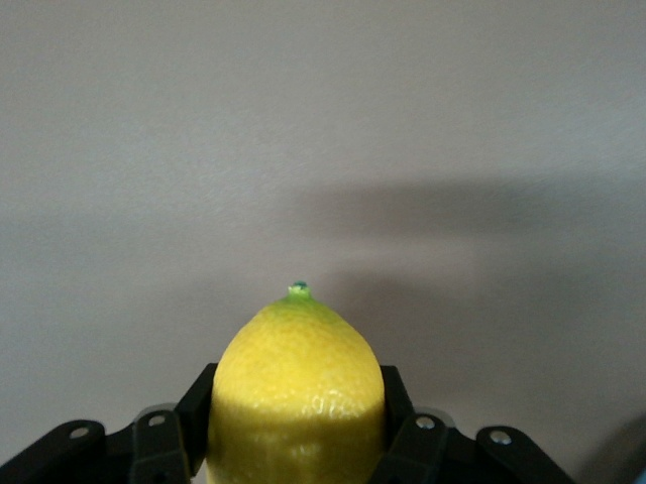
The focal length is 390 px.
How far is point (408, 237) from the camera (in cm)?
22.2
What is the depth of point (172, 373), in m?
0.241
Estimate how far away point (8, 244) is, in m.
0.236
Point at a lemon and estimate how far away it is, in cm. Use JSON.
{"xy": [297, 417], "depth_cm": 10.5}
